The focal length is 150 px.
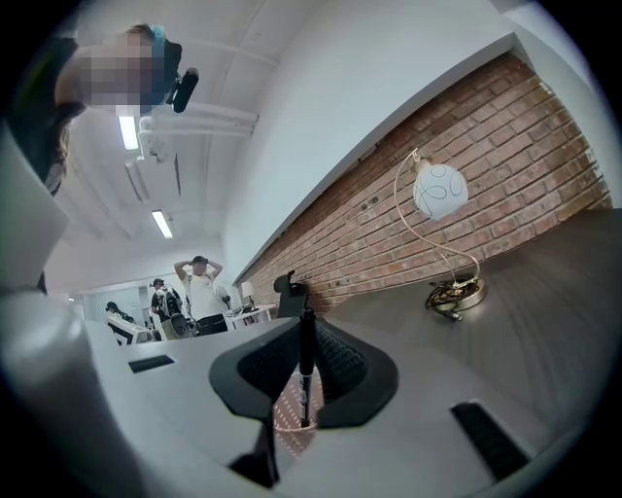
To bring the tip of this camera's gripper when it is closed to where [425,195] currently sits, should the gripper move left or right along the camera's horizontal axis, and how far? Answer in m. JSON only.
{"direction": "right", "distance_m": 0.266}

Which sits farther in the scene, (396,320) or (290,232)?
(290,232)

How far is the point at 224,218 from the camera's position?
11.174 feet

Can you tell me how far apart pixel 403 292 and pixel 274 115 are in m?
1.69

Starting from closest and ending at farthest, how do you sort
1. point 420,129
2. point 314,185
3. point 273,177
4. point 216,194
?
point 420,129, point 314,185, point 273,177, point 216,194

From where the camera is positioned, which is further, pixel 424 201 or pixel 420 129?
pixel 420 129

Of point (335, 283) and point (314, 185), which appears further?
point (335, 283)

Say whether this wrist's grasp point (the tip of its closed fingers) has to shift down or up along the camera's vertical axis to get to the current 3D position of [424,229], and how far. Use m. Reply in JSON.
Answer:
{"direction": "up", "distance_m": 0.128}

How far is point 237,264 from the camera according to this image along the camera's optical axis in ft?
9.11

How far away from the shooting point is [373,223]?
0.73m

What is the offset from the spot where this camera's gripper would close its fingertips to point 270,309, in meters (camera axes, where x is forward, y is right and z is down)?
(1.871, -0.576, 0.861)

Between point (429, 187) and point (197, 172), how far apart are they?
3.12 metres

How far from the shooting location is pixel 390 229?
668 mm

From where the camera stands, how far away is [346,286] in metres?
0.92

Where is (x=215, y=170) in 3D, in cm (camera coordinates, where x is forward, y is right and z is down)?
(216.7, -170.2, -134.5)

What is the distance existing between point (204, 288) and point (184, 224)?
2.67m

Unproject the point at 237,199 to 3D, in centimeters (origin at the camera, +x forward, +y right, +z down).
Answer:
(217.4, -118.9, -75.3)

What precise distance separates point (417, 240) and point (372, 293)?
0.35 meters

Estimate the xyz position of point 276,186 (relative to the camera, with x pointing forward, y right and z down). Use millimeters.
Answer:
(1177, -294, -511)

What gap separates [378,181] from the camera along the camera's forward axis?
0.67 metres

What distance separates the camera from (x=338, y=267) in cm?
95.9

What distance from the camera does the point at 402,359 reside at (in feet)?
0.67

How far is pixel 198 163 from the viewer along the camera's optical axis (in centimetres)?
191.2

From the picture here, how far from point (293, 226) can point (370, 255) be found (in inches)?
29.28

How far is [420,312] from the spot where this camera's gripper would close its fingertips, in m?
0.40

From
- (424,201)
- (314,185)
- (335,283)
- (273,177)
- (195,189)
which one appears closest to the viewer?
(424,201)

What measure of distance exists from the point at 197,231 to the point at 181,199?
1606 mm
